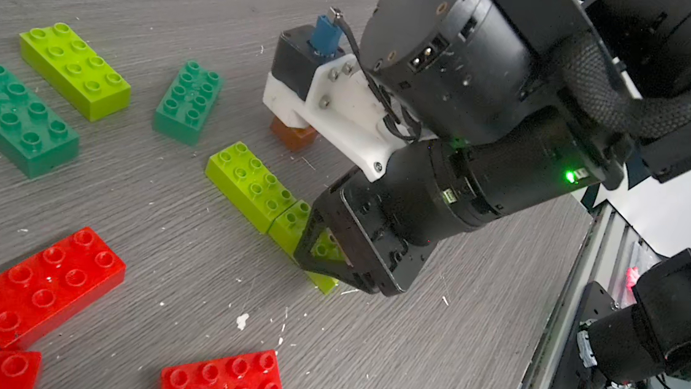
(1) Which direction would be a mistaken instruction for sliding from the lime brick at (54, 51) over to the dark green oblong plastic brick at (189, 100) in this image, left or right?
Solution: left
(2) If the camera photo were rotated 180 degrees, which side of the lime brick at (54, 51) would the dark green oblong plastic brick at (189, 100) appear on: right or left?
Solution: left
